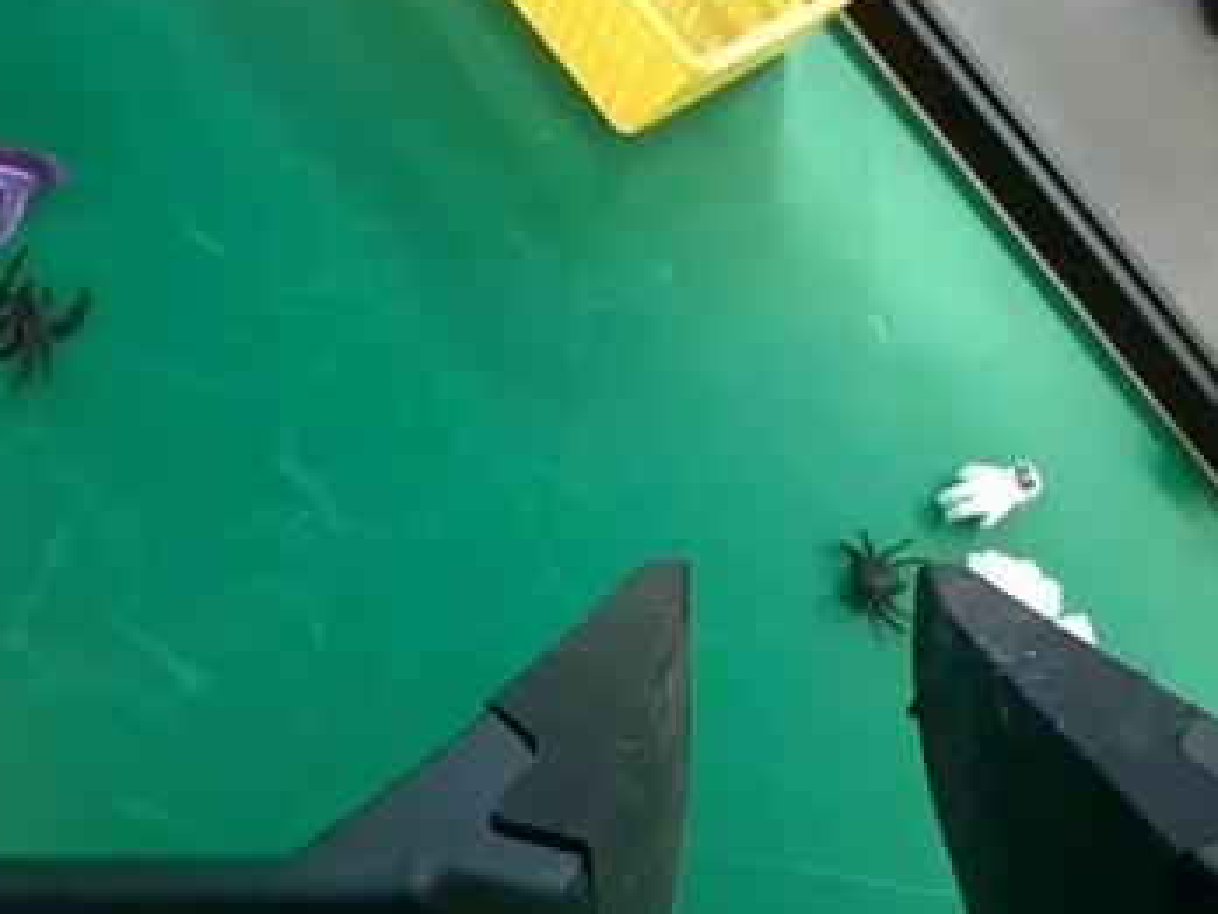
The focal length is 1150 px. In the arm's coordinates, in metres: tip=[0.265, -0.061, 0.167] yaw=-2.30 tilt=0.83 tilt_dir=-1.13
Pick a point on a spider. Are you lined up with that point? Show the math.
Spider: at (15, 323)
Where the gripper would land, going straight down: (466, 787)
Error right in the picture ≈ -0.111 m
Error up in the picture ≈ 0.096 m
Picture right, in the arm's axes = (cos(yaw), sin(yaw)) = (cos(-2.30), sin(-2.30)) = (-0.666, -0.746)
Picture up, in the arm's axes = (-sin(yaw), cos(yaw)) = (0.746, -0.666)
Move = error right × picture right + error up × picture up = -0.111 × (-0.666, -0.746) + 0.096 × (0.746, -0.666) = (0.146, 0.019) m
Goal = tip + move = (0.265, -0.061) + (0.146, 0.019) = (0.411, -0.042) m
Distance to move = √(0.146² + 0.019²) = 0.147 m
Lined up (within 0.02 m)? 0.147 ≥ 0.02, so no
